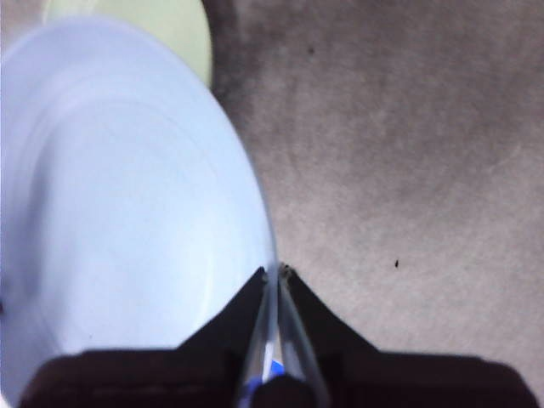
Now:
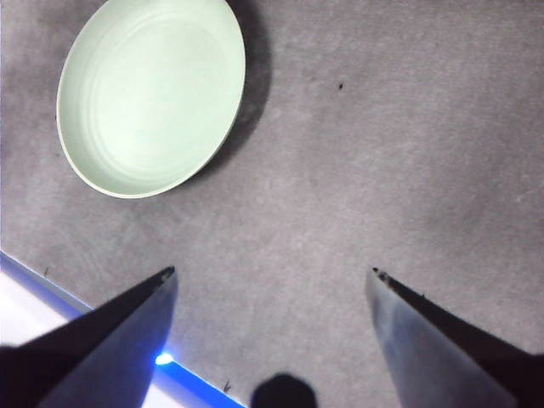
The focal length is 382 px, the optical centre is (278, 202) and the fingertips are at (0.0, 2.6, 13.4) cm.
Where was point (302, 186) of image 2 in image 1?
[282, 159]
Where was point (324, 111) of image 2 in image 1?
[297, 80]
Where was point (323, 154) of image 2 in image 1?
[299, 127]
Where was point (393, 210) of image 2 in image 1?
[367, 182]
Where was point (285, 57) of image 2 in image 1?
[252, 18]
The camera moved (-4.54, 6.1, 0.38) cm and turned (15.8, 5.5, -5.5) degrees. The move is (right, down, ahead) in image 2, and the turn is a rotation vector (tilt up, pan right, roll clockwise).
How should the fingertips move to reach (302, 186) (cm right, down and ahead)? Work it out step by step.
Match in image 1: (282, 159)
Lens distortion: small
Without the rotation = (282, 159) rotated by (-15.8, -5.5, 5.5) degrees = (244, 264)
Shift in y = 264 - 186 = 78 px
Pixels from centre = 264 - 202 = 62 px
Depth = (focal length * move down - pixels from centre * move ahead) / shift = (382 * 6.1 - 62 * 0.38) / 78 = (2330.2 - 23.56) / 78 = 2306.64 / 78 = 29.6 cm
Right of the camera = (x - centre x) * depth / focal length = (302 - 278) * 29.6 / 382 = 1.9 cm
Down from the camera = (y - centre y) * depth / focal length = (186 - 202) * 29.6 / 382 = -1.2 cm
Offset = (right, down, depth) - fingertips = (1.9, -1.2, 29.6) - (0.0, 2.6, 13.4) = (1.9, -3.8, 16.2) cm
Between the fingers? no
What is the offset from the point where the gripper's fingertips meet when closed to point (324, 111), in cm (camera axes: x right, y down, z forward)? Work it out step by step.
Match in image 1: (297, 80)
Lens distortion: small
Without the rotation = (297, 80) rotated by (-15.8, -5.5, 5.5) degrees = (266, 190)
Shift in y = 190 - 111 = 79 px
Pixels from centre = 190 - 202 = -12 px
Depth = (focal length * move down - pixels from centre * move ahead) / shift = (382 * 6.1 - (-12) * 0.38) / 79 = (2330.2 - (-4.56)) / 79 = 2334.76 / 79 = 29.6 cm
Right of the camera = (x - centre x) * depth / focal length = (324 - 278) * 29.6 / 382 = 3.6 cm
Down from the camera = (y - centre y) * depth / focal length = (111 - 202) * 29.6 / 382 = -7.1 cm
Offset = (right, down, depth) - fingertips = (3.6, -7.1, 29.6) - (0.0, 2.6, 13.4) = (3.6, -9.7, 16.2) cm
Between the fingers? no
